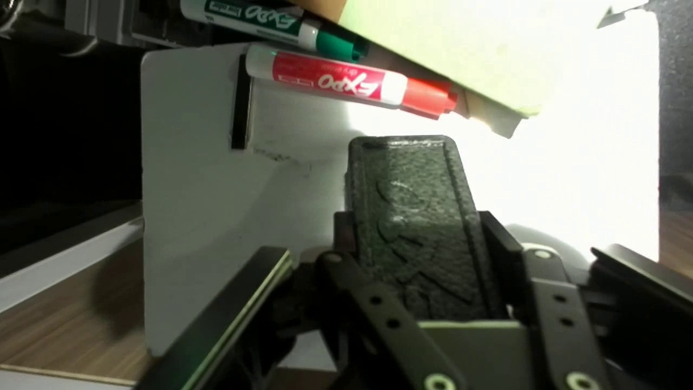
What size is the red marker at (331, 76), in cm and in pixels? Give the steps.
Real size ≈ 12.7 cm
Edge pixels: (246, 58), (456, 103)
Size in the image = √((456 − 246)² + (103 − 58)²) = 215 px
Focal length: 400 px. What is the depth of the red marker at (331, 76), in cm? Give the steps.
Distance from the camera = focal length × real size / size in the image = 400 × 12.7 / 215 = 23.6 cm
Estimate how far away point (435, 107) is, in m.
0.219
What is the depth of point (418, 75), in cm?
22.6
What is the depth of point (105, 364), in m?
0.524
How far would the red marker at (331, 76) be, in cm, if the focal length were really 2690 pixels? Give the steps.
Distance from the camera = focal length × real size / size in the image = 2690 × 12.7 / 215 = 158.9 cm
